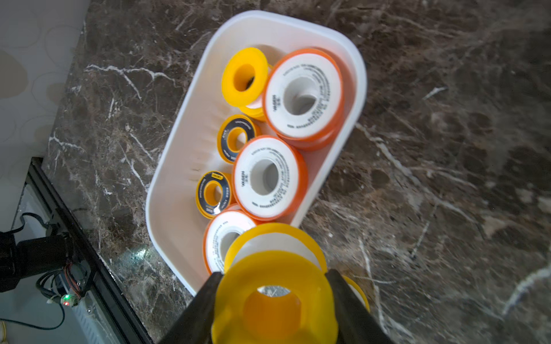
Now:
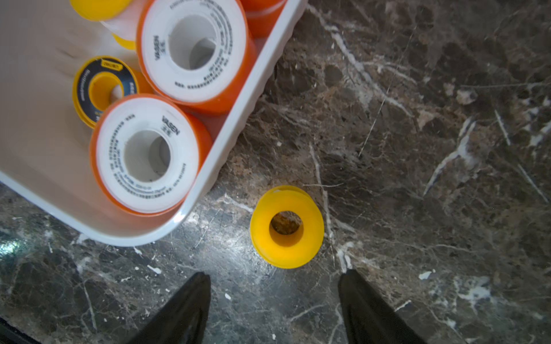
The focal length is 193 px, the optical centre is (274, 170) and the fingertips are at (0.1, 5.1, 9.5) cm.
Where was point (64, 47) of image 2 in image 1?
[194, 166]
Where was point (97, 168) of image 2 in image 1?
[205, 251]
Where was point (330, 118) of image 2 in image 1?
[378, 217]
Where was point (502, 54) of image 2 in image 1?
out of view
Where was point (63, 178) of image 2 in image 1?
[187, 252]
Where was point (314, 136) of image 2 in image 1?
[363, 232]
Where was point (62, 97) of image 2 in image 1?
[190, 193]
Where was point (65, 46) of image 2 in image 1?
[194, 166]
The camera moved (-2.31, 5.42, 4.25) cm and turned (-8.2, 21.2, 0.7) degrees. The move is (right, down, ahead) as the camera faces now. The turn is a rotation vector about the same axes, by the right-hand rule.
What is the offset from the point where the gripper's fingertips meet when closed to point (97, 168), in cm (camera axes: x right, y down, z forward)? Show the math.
Same point in image 1: (205, 251)
Lens distortion: small, but non-square pixels can throw off triangulation
Depth ≈ 12.4 cm
Right of the camera = (x - centre x) * depth / focal length = (97 - 274) * 12.4 / 193 = -11.4 cm
Down from the camera = (y - centre y) * depth / focal length = (168 - 170) * 12.4 / 193 = -0.1 cm
From the fingertips = (right, down, depth) - fingertips = (-11.4, -0.1, 12.4) - (0.1, 5.1, 9.5) = (-11.5, -5.2, 2.9) cm
Between the fingers? no
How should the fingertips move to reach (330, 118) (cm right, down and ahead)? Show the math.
Same point in image 1: (378, 217)
Lens distortion: small, but non-square pixels can throw off triangulation
Depth ≈ 16.8 cm
Right of the camera ≈ 4.9 cm
Down from the camera ≈ -4.2 cm
From the fingertips = (right, down, depth) - fingertips = (4.9, -4.2, 16.8) - (0.1, 5.1, 9.5) = (4.8, -9.3, 7.3) cm
Between the fingers? no
